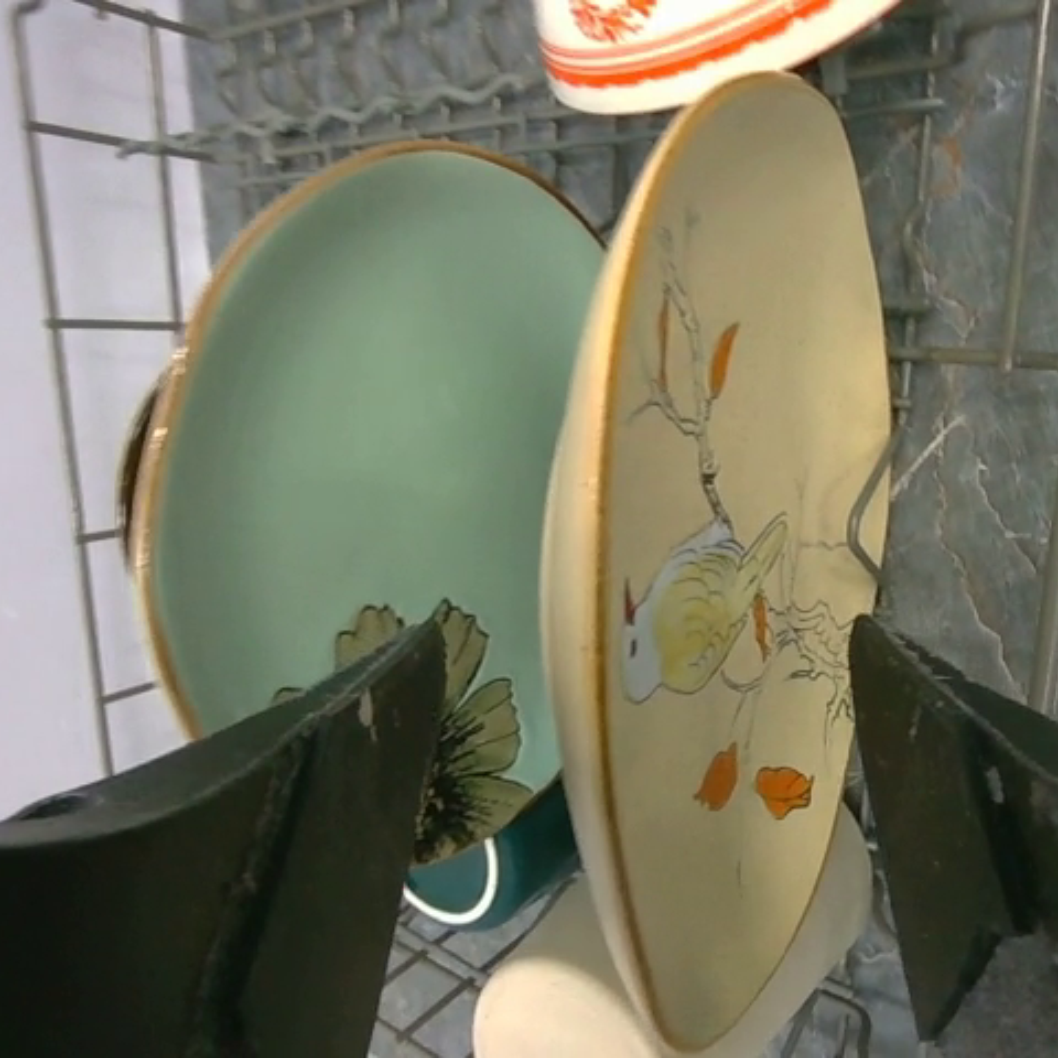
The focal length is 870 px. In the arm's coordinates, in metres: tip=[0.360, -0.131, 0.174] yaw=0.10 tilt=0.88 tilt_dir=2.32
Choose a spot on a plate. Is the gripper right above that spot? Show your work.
Plate: at (724, 435)
Going straight down, the gripper lands at: (949, 501)
Error right in the picture ≈ -0.017 m
Error up in the picture ≈ 0.030 m
Picture right, in the arm's axes = (cos(yaw), sin(yaw)) = (cos(0.10), sin(0.10)) = (0.995, 0.100)
Picture up, in the arm's axes = (-sin(yaw), cos(yaw)) = (-0.100, 0.995)
Move = error right × picture right + error up × picture up = -0.017 × (0.995, 0.100) + 0.030 × (-0.100, 0.995) = (-0.020, 0.028) m
Target = tip + move = (0.360, -0.131) + (-0.020, 0.028) = (0.340, -0.103) m
Length of the move = √((-0.020)² + 0.028²) = 0.034 m
Lined up (within 0.02 m)? 0.034 ≥ 0.02, so no
